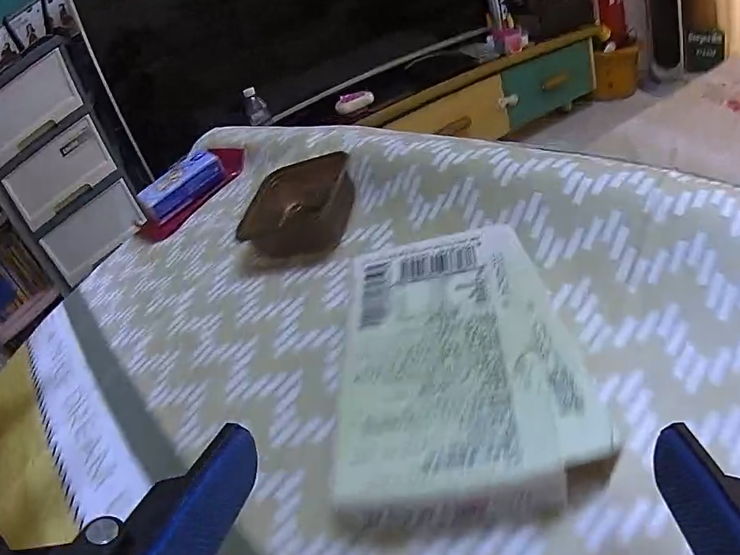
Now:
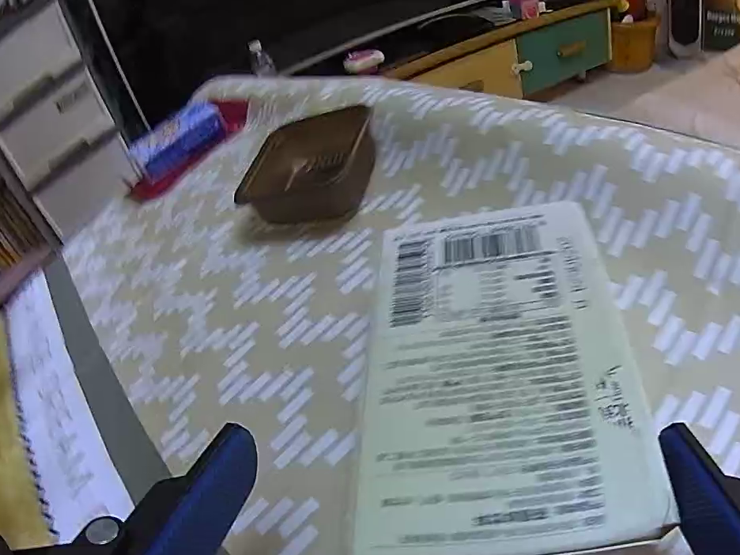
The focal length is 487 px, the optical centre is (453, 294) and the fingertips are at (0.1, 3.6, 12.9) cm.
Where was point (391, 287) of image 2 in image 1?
[360, 300]
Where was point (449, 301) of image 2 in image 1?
[404, 308]
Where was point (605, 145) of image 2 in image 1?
[543, 175]
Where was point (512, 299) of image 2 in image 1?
[453, 304]
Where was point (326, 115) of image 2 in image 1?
[311, 161]
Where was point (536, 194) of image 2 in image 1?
[485, 221]
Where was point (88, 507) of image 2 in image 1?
[111, 494]
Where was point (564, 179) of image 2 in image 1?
[507, 206]
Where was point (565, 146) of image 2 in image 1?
[508, 179]
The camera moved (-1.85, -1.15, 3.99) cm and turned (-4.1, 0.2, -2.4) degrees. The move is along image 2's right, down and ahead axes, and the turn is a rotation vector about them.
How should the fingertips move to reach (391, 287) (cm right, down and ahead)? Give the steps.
In image 1: (360, 300)
Lens distortion: small
Corrected for the turn = (360, 300) rotated by (4.1, -0.2, 2.4) degrees = (359, 261)
Shift in x = 359 − 391 = -32 px
Pixels from centre = 359 − 453 = -94 px
Depth = (focal length × move right − pixels from centre × move ahead) ÷ shift = (487 × (-1.85) − (-94) × 3.99) ÷ (-32) = (-900.95 − (-375.06)) ÷ (-32) = -525.89 ÷ (-32) = 16.4 cm
Right of the camera = (x − centre x) × depth ÷ focal length = (391 − 453) × 16.4 ÷ 487 = -2.1 cm
Down from the camera = (y − centre y) × depth ÷ focal length = (287 − 294) × 16.4 ÷ 487 = -0.2 cm
Offset = (right, down, depth) − fingertips = (-2.1, -0.2, 16.4) − (0.1, 3.6, 12.9) = (-2.2, -3.8, 3.5) cm
Would closing now pinch that exact spot? no
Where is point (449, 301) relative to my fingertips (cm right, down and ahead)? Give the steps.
In image 1: (404, 308)
Lens distortion: small
Corrected for the turn = (404, 308) rotated by (4.1, -0.2, 2.4) degrees = (402, 271)
Shift in x = 402 − 449 = -47 px
Pixels from centre = 402 − 453 = -51 px
Depth = (focal length × move right − pixels from centre × move ahead) ÷ shift = (487 × (-1.85) − (-51) × 3.99) ÷ (-47) = (-900.95 − (-203.49)) ÷ (-47) = -697.46 ÷ (-47) = 14.8 cm
Right of the camera = (x − centre x) × depth ÷ focal length = (449 − 453) × 14.8 ÷ 487 = -0.1 cm
Down from the camera = (y − centre y) × depth ÷ focal length = (301 − 294) × 14.8 ÷ 487 = 0.2 cm
Offset = (right, down, depth) − fingertips = (-0.1, 0.2, 14.8) − (0.1, 3.6, 12.9) = (-0.2, -3.4, 1.9) cm
Would closing now pinch that exact spot? no
